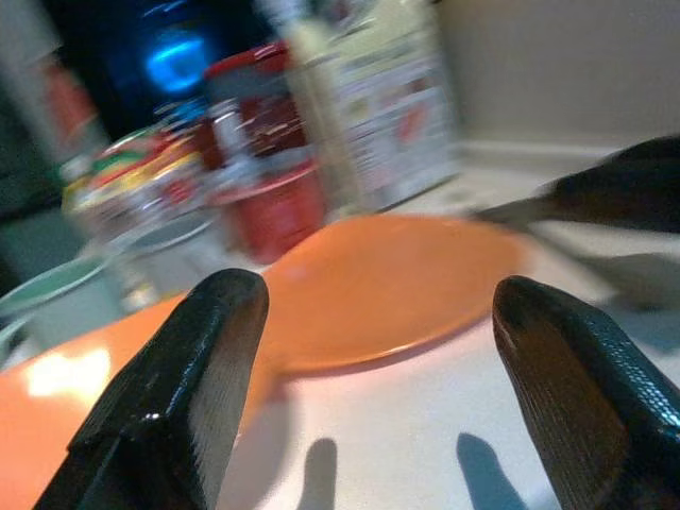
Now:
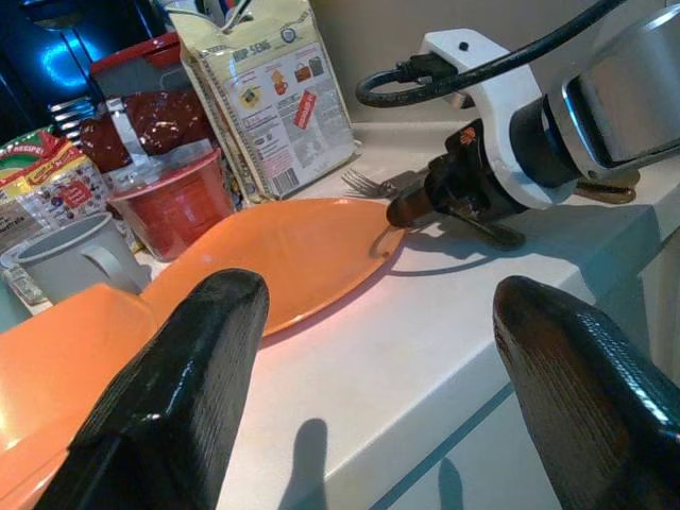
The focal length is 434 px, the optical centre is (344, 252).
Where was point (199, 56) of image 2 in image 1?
[310, 65]
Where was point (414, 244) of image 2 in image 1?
hidden
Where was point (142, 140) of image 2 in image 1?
[246, 143]
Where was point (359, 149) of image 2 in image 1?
[464, 167]
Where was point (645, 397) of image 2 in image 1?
on the gripper
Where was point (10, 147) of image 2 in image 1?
[122, 142]
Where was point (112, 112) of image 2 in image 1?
[221, 114]
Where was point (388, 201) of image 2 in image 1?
[498, 227]
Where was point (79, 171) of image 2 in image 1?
[183, 169]
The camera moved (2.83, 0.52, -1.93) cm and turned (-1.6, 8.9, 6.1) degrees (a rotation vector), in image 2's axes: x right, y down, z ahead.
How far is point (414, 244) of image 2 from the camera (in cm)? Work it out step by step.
In image 1: hidden, so can't triangulate
Depth by eye ≈ 30.8 cm
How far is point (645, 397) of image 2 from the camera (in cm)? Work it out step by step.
In image 1: it moves with the camera, so can't triangulate
Depth by eye ≈ 5.8 cm
